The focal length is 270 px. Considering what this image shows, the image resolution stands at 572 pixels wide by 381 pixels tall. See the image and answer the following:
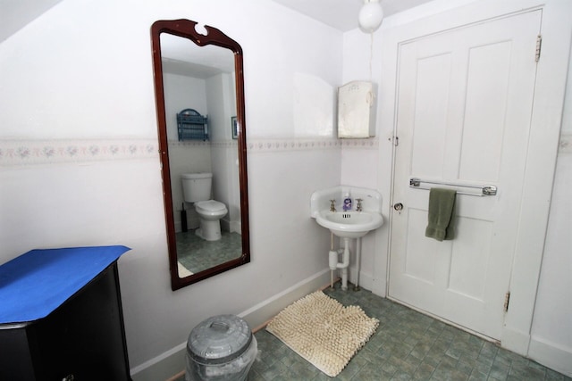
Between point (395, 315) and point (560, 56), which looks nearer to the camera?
point (560, 56)

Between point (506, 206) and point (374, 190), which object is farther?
point (374, 190)

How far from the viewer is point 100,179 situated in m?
1.22

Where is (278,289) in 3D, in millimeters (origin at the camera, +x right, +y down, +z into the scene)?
(-59, 767, 2123)

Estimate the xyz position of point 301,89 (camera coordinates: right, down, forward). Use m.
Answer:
(0.12, -0.75, 2.05)

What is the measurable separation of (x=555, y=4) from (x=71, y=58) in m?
2.32

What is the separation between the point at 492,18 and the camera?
1.61 meters

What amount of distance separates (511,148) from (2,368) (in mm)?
2343

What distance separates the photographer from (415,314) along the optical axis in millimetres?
2117

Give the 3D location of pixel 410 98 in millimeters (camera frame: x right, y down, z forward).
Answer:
(904, -667, 1990)

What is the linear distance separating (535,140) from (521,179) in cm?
23

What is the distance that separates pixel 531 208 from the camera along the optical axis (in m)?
1.58

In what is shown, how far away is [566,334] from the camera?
1.56m

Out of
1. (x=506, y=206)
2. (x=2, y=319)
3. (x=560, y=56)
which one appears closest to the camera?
(x=2, y=319)

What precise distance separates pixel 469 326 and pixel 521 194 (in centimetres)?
98

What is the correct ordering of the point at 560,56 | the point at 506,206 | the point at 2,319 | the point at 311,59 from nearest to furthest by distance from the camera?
the point at 2,319 < the point at 560,56 < the point at 506,206 < the point at 311,59

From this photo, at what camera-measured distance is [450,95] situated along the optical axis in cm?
182

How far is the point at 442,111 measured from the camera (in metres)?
1.86

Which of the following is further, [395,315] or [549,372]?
[395,315]

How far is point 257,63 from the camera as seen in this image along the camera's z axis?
5.79 feet

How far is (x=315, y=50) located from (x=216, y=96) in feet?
3.15

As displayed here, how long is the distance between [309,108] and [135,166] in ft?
4.35

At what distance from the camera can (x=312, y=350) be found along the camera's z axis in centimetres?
176
